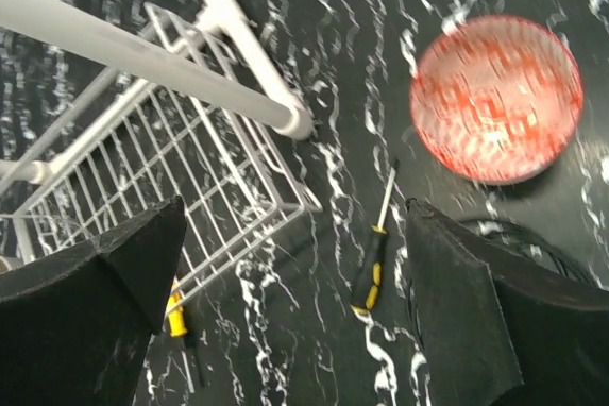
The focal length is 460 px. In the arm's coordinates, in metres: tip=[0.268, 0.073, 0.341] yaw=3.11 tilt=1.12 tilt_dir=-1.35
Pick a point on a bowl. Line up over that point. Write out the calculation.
Bowl: pixel (497, 91)
Where the gripper would land: (463, 227)
Gap right in the picture ≈ 0.047 m
Gap up in the picture ≈ 0.108 m
Picture right, in the arm's axes = (cos(yaw), sin(yaw)) = (cos(3.11), sin(3.11)) = (-1.000, 0.032)
Picture up, in the arm's axes = (-sin(yaw), cos(yaw)) = (-0.032, -1.000)
Move = gap right × picture right + gap up × picture up = 0.047 × (-1.000, 0.032) + 0.108 × (-0.032, -1.000) = (-0.050, -0.106) m
New position = tip + move = (0.268, 0.073) + (-0.050, -0.106) = (0.218, -0.033) m
Distance to move = √((-0.050)² + (-0.106)²) = 0.117 m
Lined up to begin with (within 0.02 m)? 0.117 ≥ 0.02, so no
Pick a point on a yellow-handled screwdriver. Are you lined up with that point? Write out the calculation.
Yellow-handled screwdriver: pixel (366, 284)
Where the gripper would land: (463, 227)
Gap right in the picture ≈ -0.091 m
Gap up in the picture ≈ -0.053 m
Picture right, in the arm's axes = (cos(yaw), sin(yaw)) = (cos(3.11), sin(3.11)) = (-1.000, 0.032)
Picture up, in the arm's axes = (-sin(yaw), cos(yaw)) = (-0.032, -1.000)
Move = gap right × picture right + gap up × picture up = -0.091 × (-1.000, 0.032) + (-0.053) × (-0.032, -1.000) = (0.093, 0.050) m
New position = tip + move = (0.268, 0.073) + (0.093, 0.050) = (0.361, 0.123) m
Distance to move = √(0.093² + 0.050²) = 0.106 m
Lined up (within 0.02 m)? 0.106 ≥ 0.02, so no
